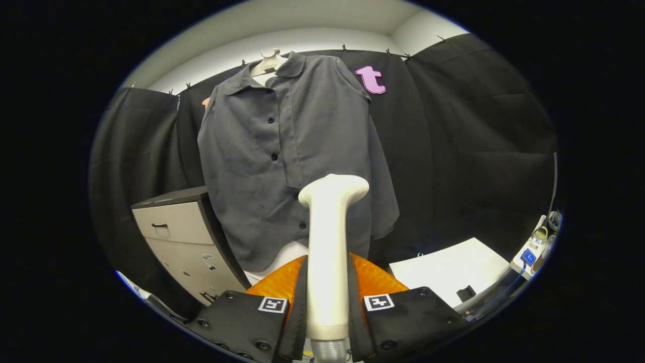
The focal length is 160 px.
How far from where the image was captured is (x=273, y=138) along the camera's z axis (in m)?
0.317

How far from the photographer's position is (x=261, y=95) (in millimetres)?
309

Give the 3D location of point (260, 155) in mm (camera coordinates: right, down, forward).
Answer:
(-142, -80, 327)

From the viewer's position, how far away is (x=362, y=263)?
11.6cm

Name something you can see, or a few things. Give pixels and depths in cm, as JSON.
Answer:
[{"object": "steamer", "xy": [330, 242], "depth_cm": 11.8}, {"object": "hanging shirt", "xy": [282, 151], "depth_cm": 32.4}]

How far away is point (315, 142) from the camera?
0.327m

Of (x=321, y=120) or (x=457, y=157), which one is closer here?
(x=321, y=120)

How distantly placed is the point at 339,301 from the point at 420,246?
1292 mm

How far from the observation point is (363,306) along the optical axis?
0.062m

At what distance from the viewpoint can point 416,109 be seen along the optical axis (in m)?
0.839

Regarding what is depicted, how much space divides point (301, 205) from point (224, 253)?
0.948 feet

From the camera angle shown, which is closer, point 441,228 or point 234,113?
point 234,113

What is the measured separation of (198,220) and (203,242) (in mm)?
79

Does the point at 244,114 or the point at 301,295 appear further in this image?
the point at 244,114

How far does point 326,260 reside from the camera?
0.105 metres

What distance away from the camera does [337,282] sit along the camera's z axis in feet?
0.294

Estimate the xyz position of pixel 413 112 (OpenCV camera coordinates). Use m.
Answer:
(0.558, -0.559, 0.848)

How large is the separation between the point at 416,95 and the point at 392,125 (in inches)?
13.58
